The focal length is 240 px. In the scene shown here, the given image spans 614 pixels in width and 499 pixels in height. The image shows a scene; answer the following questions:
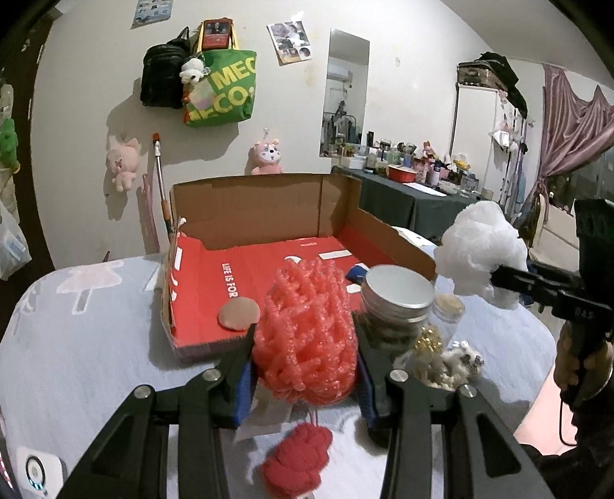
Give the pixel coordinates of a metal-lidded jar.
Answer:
(397, 299)

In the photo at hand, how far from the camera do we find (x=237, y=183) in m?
0.41

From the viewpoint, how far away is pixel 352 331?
86 millimetres

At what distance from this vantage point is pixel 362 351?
0.289 ft

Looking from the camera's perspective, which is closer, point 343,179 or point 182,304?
point 182,304

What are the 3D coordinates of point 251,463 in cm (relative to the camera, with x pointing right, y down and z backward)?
(-4.6, 17.3, -13.5)

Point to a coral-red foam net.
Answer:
[308, 334]

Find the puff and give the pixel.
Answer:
(481, 252)

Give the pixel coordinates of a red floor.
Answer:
[272, 263]

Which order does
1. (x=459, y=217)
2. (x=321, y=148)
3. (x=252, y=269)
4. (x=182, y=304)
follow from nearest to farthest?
(x=459, y=217) < (x=182, y=304) < (x=252, y=269) < (x=321, y=148)

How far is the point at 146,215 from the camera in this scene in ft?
3.55

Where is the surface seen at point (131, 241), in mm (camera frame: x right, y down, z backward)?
(-981, -64, -1093)

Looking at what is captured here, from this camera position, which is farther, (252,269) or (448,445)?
(252,269)

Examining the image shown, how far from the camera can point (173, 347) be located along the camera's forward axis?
0.637 ft

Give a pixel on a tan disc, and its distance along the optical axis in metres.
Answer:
(239, 315), 0.280 metres

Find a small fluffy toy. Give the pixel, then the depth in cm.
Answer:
(462,358), 23.2 cm

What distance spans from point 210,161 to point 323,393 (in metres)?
1.28

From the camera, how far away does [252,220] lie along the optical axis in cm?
44.9

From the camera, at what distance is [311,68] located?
3.570 ft

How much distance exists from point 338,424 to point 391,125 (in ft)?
5.69

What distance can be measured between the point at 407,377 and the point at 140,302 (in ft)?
1.16

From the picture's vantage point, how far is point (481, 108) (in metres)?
1.35

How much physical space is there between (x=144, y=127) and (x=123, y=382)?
3.930 ft
